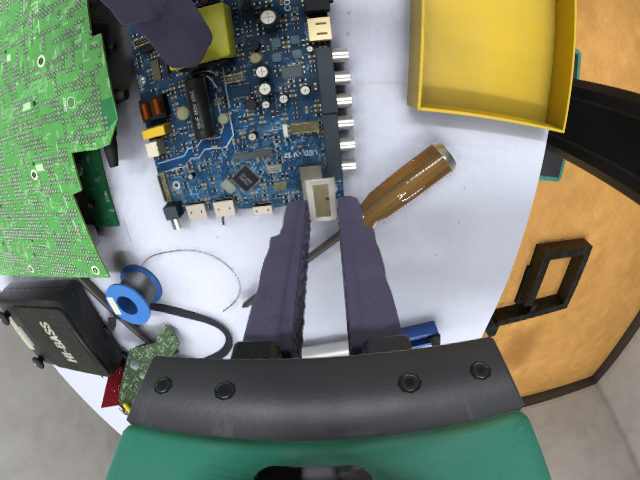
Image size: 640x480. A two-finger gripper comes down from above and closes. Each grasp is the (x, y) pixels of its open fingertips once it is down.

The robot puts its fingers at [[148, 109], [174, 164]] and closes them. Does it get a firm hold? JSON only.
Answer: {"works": false, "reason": "blocked"}

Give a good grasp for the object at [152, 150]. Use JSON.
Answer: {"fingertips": [[139, 148], [184, 123]]}

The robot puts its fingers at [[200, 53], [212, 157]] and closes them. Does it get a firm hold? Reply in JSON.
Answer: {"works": false, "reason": "blocked"}

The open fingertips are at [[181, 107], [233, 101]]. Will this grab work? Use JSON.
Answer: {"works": true}

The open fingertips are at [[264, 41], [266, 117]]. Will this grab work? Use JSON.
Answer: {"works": true}

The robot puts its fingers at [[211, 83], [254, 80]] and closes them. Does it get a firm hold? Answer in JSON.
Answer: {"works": false, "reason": "finger_hits_object"}

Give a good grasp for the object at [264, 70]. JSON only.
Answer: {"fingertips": [[241, 82], [293, 76]]}

